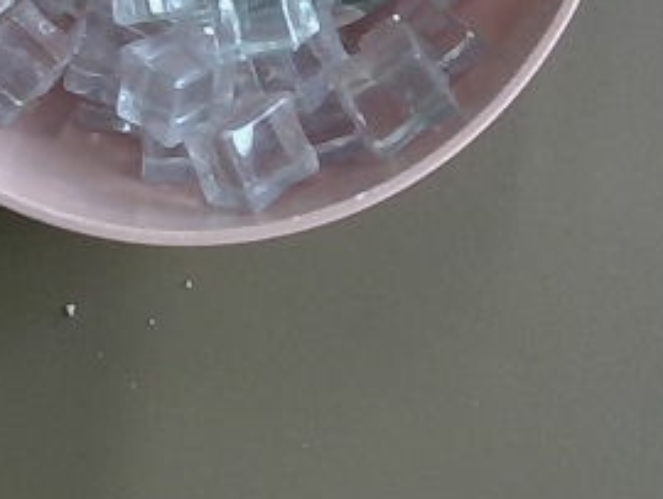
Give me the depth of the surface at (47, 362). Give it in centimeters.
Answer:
35.5 centimeters.
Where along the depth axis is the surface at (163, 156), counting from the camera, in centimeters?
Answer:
29.5 centimeters.
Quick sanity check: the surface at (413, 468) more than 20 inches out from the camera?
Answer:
Nope.
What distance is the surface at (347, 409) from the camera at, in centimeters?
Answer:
35.8 centimeters.
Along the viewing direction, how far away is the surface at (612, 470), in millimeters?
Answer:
361 millimeters.
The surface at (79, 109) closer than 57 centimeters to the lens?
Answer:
Yep.
